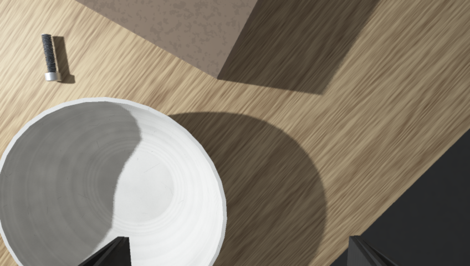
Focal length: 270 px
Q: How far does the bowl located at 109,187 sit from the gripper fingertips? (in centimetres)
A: 18.7 cm
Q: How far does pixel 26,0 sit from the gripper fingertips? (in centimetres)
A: 27.6 cm
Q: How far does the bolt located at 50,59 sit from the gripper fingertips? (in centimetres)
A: 23.2 cm
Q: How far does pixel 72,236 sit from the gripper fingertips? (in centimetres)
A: 20.5 cm
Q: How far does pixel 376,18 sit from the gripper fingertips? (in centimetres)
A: 22.9 cm
